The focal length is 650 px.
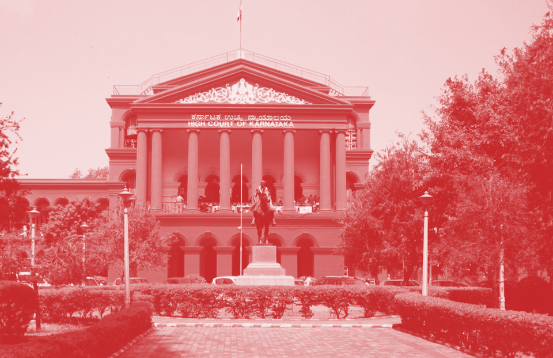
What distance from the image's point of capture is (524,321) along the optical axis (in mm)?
12703

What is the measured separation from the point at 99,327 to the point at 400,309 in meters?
10.0

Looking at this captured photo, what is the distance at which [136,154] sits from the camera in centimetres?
5862

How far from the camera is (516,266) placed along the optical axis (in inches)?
936

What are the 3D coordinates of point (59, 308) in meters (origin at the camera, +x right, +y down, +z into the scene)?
(-7.62, 4.56, 22.98)

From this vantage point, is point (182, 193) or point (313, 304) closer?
point (313, 304)

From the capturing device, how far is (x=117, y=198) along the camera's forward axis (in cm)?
5434

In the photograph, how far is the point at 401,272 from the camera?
1827 inches

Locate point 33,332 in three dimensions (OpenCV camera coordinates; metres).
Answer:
(-7.49, 4.73, 20.12)

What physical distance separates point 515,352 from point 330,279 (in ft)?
72.8

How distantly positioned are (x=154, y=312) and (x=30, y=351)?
51.5 ft

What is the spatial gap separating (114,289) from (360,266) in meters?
15.7

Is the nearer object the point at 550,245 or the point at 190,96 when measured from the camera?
the point at 550,245

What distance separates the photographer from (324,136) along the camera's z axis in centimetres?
5241

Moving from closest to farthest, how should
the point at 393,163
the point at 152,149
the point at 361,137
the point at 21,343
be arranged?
the point at 21,343
the point at 393,163
the point at 152,149
the point at 361,137

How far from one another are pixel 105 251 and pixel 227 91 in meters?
22.6

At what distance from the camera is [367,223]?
3547 cm

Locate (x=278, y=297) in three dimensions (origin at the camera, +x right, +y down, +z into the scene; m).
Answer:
(0.07, 4.30, 23.80)

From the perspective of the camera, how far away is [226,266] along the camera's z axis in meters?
49.5

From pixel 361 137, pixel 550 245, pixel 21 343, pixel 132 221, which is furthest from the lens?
pixel 361 137

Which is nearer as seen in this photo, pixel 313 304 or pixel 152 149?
pixel 313 304

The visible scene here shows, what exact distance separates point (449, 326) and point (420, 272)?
3691 cm

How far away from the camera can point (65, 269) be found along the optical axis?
854 inches
